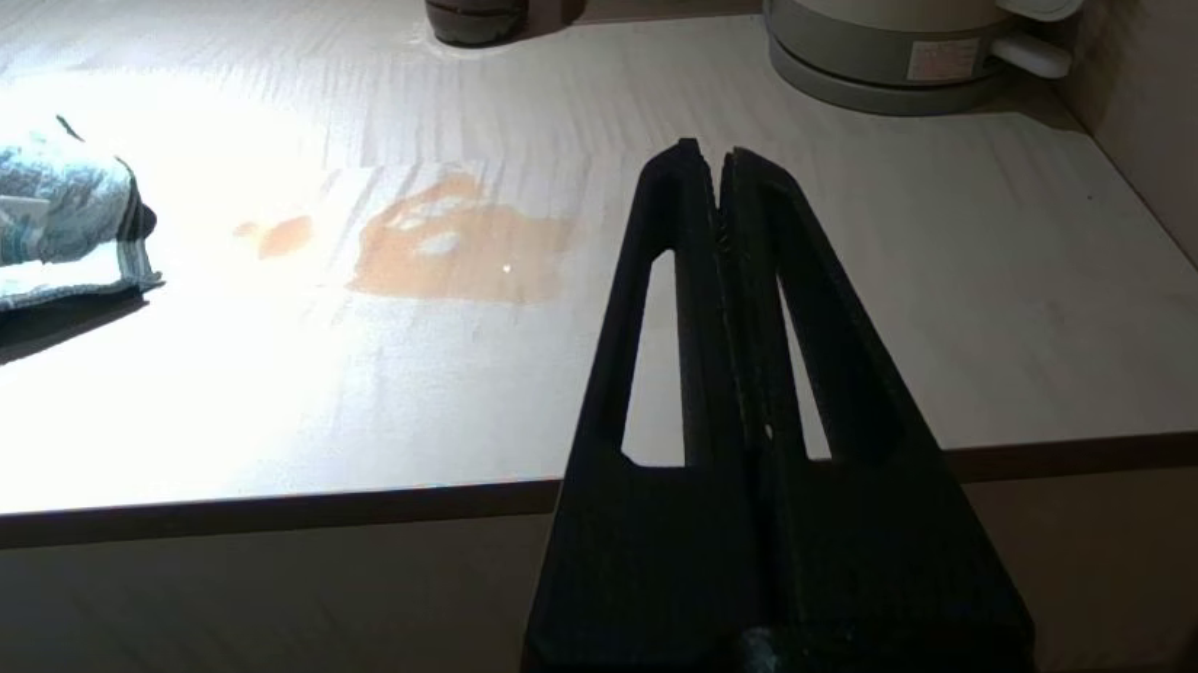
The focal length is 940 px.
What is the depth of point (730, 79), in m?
0.546
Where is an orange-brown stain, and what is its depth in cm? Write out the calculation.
Location: (454, 246)
Edges: (362, 232), (567, 242)
Size in pixels = sqrt((567 - 362)^2 + (242 - 232)^2) = 205 px
Real size ≈ 9.8 cm
Distance = focal length * real size / size in pixels = 940 * 9.8 / 205 = 44.9 cm
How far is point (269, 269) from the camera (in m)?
0.426
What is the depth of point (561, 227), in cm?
44.2
